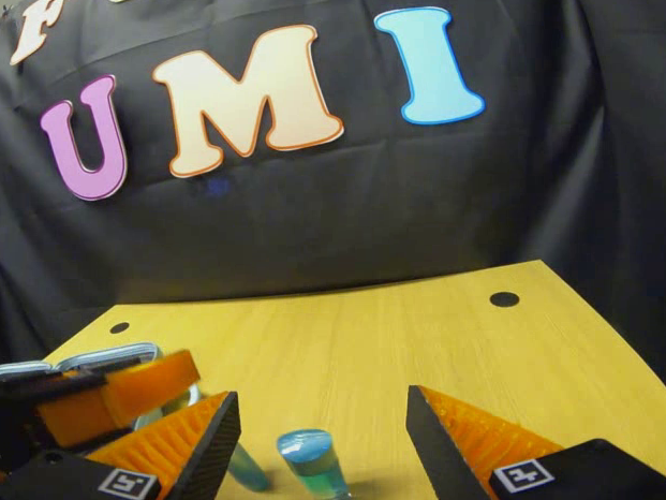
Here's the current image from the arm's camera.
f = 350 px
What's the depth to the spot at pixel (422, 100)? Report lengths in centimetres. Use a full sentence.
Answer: From the lens, the spot at pixel (422, 100) is about 60.3 centimetres away.
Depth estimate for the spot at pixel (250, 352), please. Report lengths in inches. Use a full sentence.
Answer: The spot at pixel (250, 352) has a depth from the camera of 23.1 inches.
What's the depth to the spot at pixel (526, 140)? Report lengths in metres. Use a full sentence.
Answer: The spot at pixel (526, 140) is at a depth of 0.608 metres.
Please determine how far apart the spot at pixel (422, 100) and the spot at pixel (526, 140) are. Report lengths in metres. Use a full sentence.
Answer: The spot at pixel (422, 100) and the spot at pixel (526, 140) sit about 0.243 metres from each other.
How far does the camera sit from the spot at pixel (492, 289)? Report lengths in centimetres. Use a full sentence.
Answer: From the viewpoint of this photo, the spot at pixel (492, 289) is 63.7 centimetres away.
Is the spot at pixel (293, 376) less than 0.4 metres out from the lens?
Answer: no
